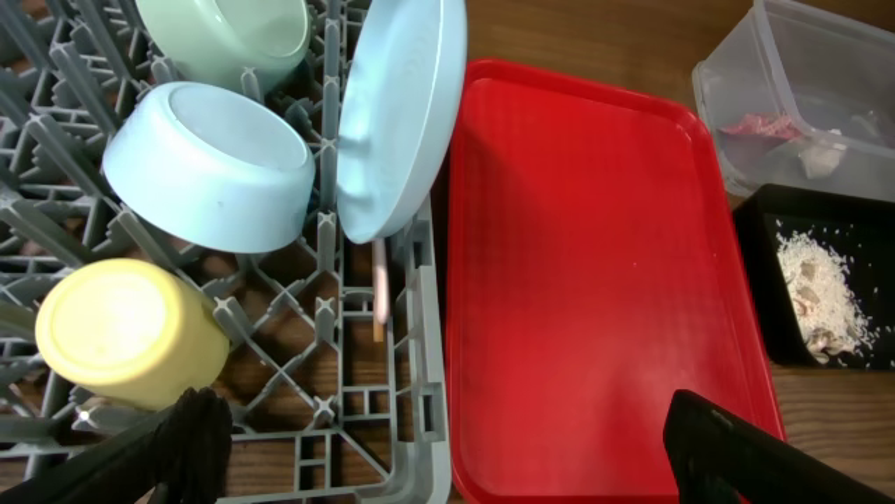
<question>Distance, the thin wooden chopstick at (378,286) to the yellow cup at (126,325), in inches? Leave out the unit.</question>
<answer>5.8</answer>
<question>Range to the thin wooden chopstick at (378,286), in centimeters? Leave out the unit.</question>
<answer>31.2</answer>
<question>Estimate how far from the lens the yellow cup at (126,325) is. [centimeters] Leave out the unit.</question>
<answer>19.8</answer>
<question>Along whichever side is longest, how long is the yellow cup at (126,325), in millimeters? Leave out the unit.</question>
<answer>94</answer>
